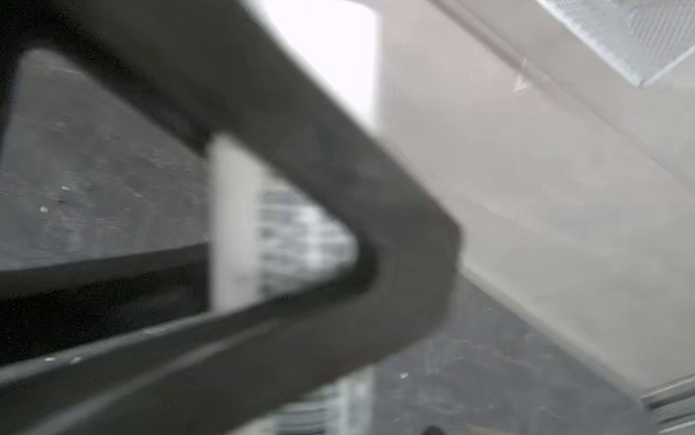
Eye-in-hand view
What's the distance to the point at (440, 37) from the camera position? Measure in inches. 17.8 inches
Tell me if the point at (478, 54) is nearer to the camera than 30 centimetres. nope
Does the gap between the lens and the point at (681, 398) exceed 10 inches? yep
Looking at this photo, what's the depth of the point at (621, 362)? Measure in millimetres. 670 millimetres
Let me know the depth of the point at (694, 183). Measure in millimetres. 485 millimetres
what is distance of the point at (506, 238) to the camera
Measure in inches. 23.0 inches
